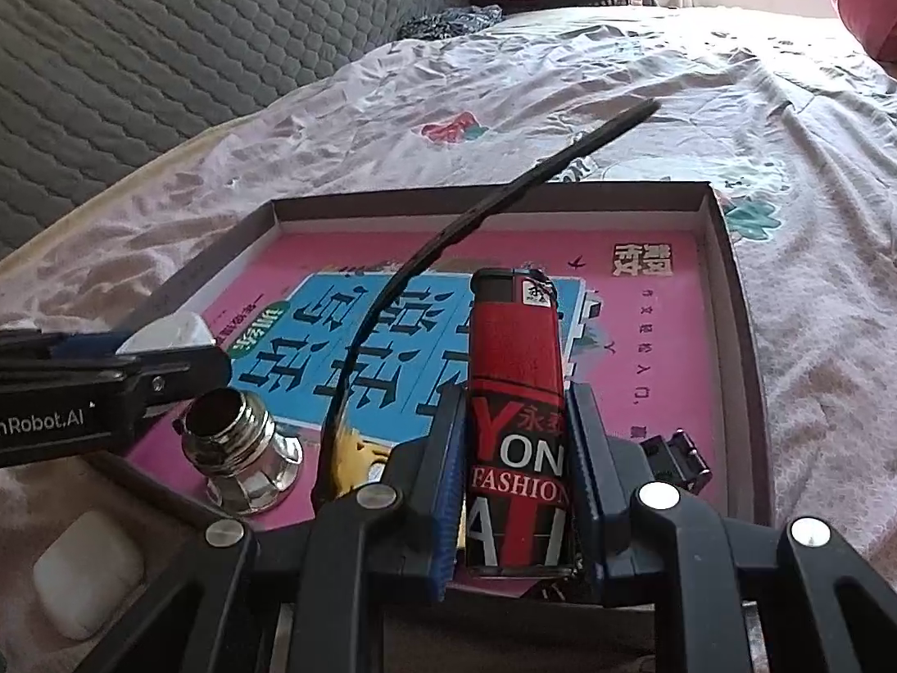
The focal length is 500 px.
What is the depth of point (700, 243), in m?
0.257
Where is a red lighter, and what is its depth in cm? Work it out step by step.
Position in the image: (515, 419)
Opposite edges: (471, 423), (565, 423)
Apparent size = 565 - 471 = 94 px
Actual size ≈ 2.1 cm
Distance from the camera = focal length × actual size / apparent size = 500 × 2.1 / 94 = 11.2 cm
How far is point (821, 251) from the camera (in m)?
0.254
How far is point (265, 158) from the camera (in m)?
0.521
